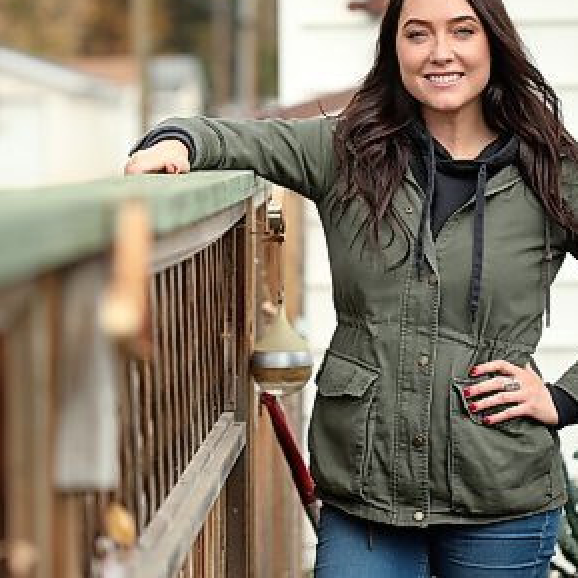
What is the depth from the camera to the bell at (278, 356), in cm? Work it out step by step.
Edges: (282, 305), (282, 395)
Real size across the view ≈ 18.1 cm
Size in the image = 395 - 305 = 90 px
Focal length ≈ 2110 px
Depth = focal length × real size / size in the image = 2110 × 18.1 / 90 = 424.3 cm
